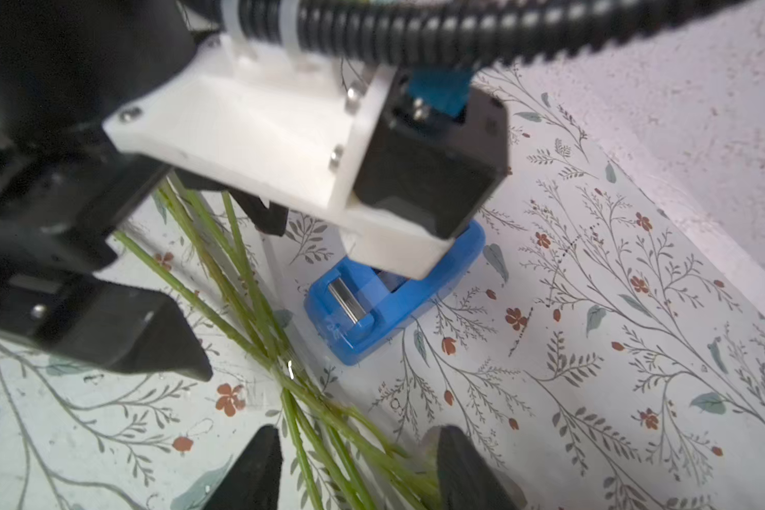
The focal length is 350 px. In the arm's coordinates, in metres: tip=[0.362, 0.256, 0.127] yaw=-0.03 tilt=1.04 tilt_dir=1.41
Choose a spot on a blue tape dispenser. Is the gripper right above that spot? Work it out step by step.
Blue tape dispenser: pixel (361, 300)
Going straight down, the gripper lands at: (317, 464)
Offset right in the image ≈ 0.016 m
Offset up in the image ≈ 0.075 m
Image right, in the arm's axes = (cos(yaw), sin(yaw)) = (cos(-0.03), sin(-0.03)) = (1.000, -0.030)
Image up, in the arm's axes = (-sin(yaw), cos(yaw)) = (0.030, 1.000)
Move = offset right × image right + offset up × image up = 0.016 × (1.000, -0.030) + 0.075 × (0.030, 1.000) = (0.018, 0.075) m
Goal = tip + move = (0.362, 0.256) + (0.018, 0.075) = (0.380, 0.331) m
Length of the move = √(0.018² + 0.075²) = 0.077 m
Lined up (within 0.02 m)? 0.077 ≥ 0.02, so no
